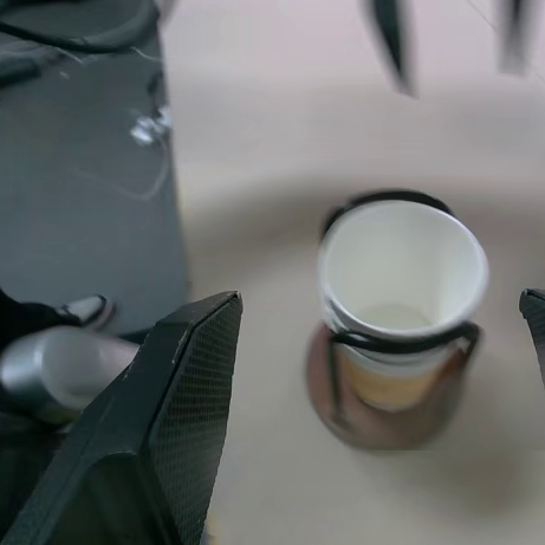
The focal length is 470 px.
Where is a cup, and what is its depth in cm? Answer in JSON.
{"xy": [403, 271], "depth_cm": 24.2}
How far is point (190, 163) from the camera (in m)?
0.44
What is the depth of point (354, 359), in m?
0.23
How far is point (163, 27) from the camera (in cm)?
59.2
